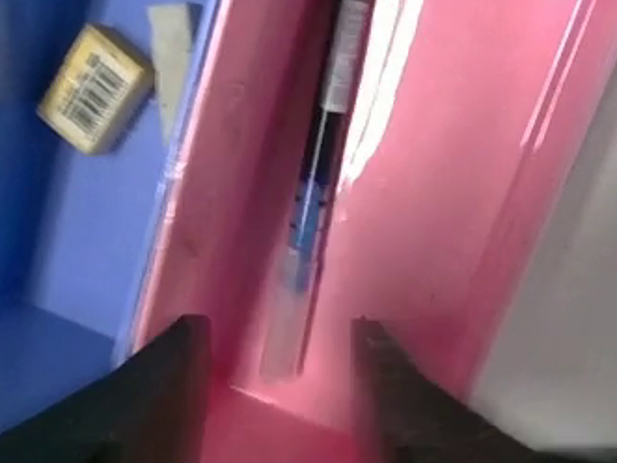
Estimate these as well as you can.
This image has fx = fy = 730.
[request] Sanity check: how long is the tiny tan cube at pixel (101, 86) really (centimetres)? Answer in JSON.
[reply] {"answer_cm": 3.4}
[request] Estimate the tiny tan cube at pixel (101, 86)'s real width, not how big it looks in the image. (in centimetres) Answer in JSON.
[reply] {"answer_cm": 2.4}
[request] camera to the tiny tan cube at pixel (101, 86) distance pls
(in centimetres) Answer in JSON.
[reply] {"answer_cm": 21.1}
